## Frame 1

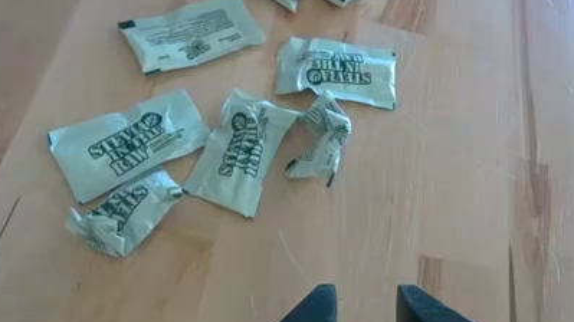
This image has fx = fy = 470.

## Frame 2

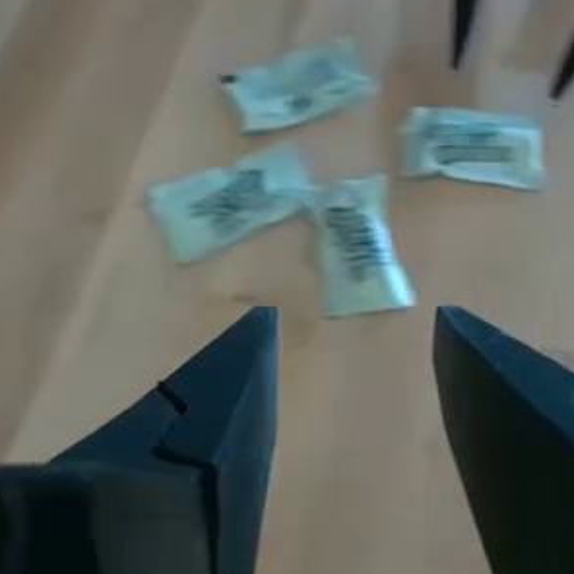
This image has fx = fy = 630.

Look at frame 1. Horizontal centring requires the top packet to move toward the right.
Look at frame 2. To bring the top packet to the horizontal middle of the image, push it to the left.
